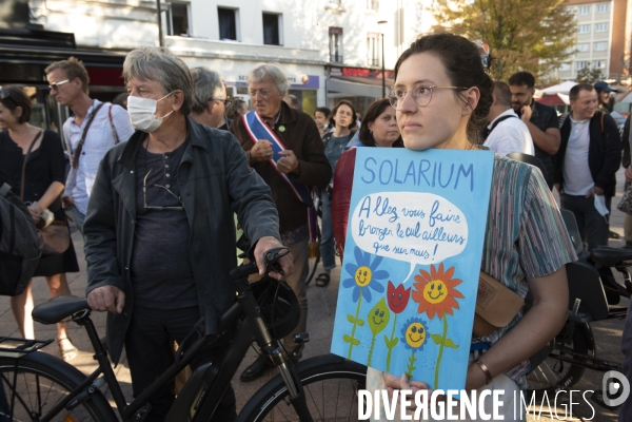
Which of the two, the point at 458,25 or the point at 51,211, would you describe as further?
the point at 458,25

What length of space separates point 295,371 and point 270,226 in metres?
0.63

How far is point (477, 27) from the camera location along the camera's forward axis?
681 inches

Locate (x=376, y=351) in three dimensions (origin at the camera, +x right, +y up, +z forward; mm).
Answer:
(164, -382, 1380)

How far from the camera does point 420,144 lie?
1.36 metres

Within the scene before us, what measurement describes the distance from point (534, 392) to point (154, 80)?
2.67 m

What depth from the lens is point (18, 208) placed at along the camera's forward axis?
3.04 metres

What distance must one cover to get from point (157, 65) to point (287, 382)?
1.54 metres

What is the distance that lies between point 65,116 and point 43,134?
9.91m

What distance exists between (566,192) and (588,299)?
9.19ft

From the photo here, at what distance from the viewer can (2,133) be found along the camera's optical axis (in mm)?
3893

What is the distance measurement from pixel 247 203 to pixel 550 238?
1.38 meters

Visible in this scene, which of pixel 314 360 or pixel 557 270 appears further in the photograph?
pixel 314 360

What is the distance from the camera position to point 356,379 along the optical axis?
7.41 feet

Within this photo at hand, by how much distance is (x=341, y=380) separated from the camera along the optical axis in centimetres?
224

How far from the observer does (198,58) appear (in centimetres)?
2066

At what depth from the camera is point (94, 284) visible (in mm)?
2271

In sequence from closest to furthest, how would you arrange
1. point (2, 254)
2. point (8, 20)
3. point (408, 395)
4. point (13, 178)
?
point (408, 395) → point (2, 254) → point (13, 178) → point (8, 20)

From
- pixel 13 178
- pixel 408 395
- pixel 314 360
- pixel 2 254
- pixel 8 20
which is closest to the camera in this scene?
pixel 408 395

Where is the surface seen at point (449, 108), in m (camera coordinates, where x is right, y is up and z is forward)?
(0.36, 0.28, 1.37)

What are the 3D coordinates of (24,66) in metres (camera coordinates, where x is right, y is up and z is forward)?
(-6.05, 2.99, 10.55)

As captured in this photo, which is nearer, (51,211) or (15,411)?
(15,411)

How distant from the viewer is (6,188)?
3066 millimetres
